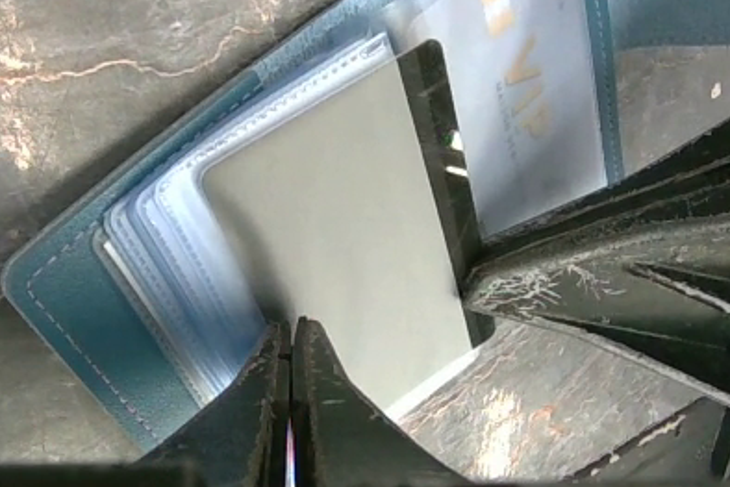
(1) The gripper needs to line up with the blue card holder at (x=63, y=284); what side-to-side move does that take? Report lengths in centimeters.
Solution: 3.8 centimetres left
